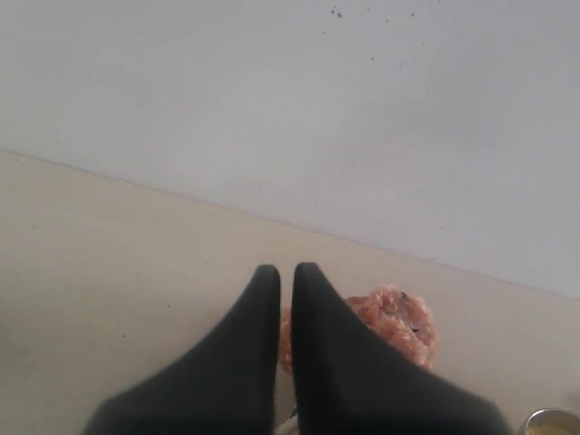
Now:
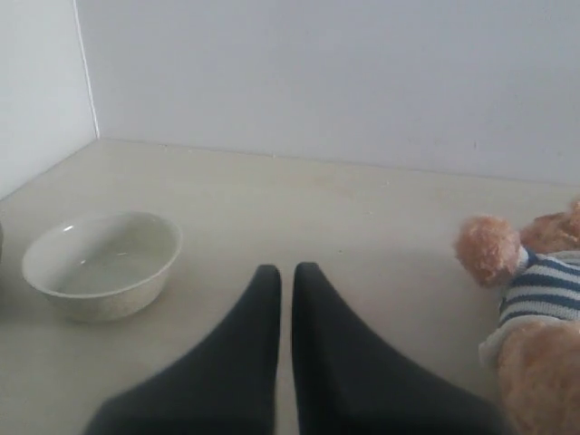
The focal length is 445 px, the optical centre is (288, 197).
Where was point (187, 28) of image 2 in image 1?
[38, 35]
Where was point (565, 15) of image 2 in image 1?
[398, 116]
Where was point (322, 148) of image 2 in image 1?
[173, 185]
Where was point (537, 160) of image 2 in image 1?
[362, 229]
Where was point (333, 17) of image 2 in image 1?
[202, 66]
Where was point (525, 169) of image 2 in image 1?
[352, 234]
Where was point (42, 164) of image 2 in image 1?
out of view
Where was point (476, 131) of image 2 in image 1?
[317, 196]
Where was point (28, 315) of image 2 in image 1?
out of view
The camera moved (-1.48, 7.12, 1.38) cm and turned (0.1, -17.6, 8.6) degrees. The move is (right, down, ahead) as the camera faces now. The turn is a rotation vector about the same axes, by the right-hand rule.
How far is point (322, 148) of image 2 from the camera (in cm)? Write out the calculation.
Match in image 1: (173, 185)
Lens distortion: small
Without the rotation = (173, 185) rotated by (-0.1, 17.6, -8.6) degrees = (311, 193)
Parallax in y = 193 − 148 = 45 px
Pixels from centre = 193 − 197 = -4 px
Depth = (focal length × move down − pixels from centre × move ahead) / parallax = (445 × 7.12 − (-4) × 1.38) / 45 = (3168.4 − (-5.52)) / 45 = 3173.92 / 45 = 70.5 cm
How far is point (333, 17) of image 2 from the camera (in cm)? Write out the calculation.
Match in image 1: (202, 66)
Lens distortion: small
Without the rotation = (202, 66) rotated by (-0.1, 17.6, -8.6) degrees = (321, 73)
Parallax in y = 73 − 17 = 56 px
Pixels from centre = 73 − 197 = -124 px
Depth = (focal length × move down − pixels from centre × move ahead) / parallax = (445 × 7.12 − (-124) × 1.38) / 56 = (3168.4 − (-171.12)) / 56 = 3339.52 / 56 = 59.6 cm
